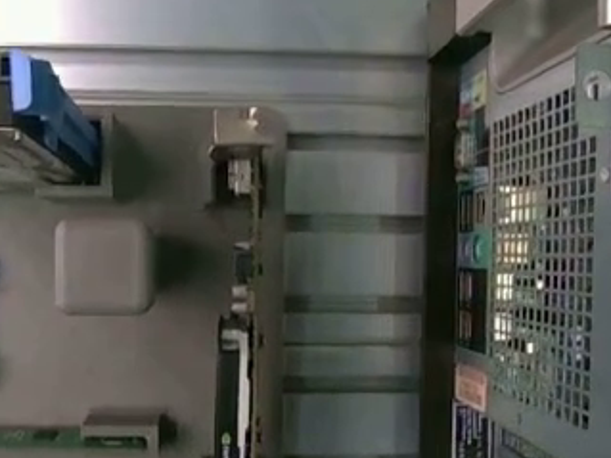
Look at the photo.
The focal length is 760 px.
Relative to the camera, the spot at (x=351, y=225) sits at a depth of 37.9 cm.
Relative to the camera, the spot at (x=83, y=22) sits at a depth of 36.6 cm.
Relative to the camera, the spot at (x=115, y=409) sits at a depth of 35.4 cm.
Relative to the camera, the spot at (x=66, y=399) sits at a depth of 35.0 cm.
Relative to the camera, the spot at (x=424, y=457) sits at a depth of 36.3 cm.
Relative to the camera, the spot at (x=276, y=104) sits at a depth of 37.6 cm.
